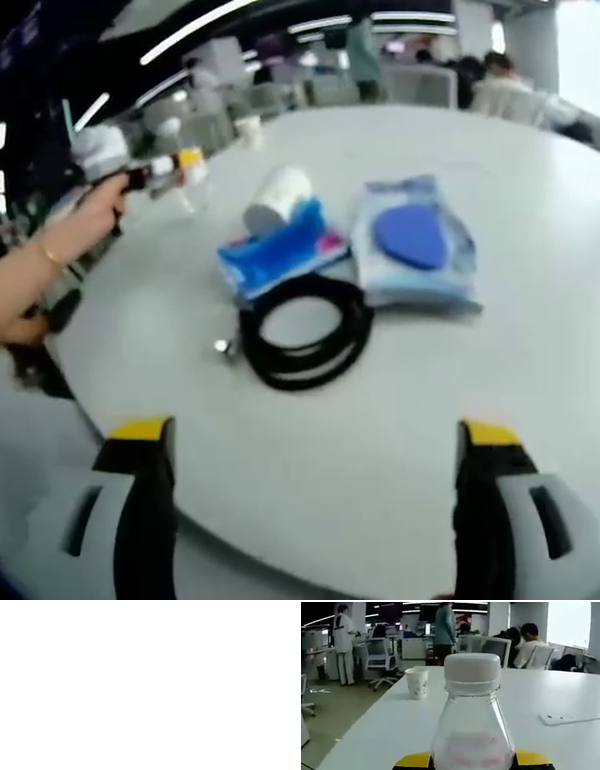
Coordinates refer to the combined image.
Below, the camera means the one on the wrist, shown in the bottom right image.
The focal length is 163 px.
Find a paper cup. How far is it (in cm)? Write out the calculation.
Location: (416, 682)
Edge pixels: (407, 682), (427, 682)
Span in pixels = 427 - 407 = 20 px
Physical span ≈ 5.8 cm
Distance = focal length × physical span / span in pixels = 163 × 5.8 / 20 = 47.3 cm
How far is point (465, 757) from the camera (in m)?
0.082
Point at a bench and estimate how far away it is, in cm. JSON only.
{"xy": [574, 697], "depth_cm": 50.5}
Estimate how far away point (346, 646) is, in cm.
228.6
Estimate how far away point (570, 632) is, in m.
3.016
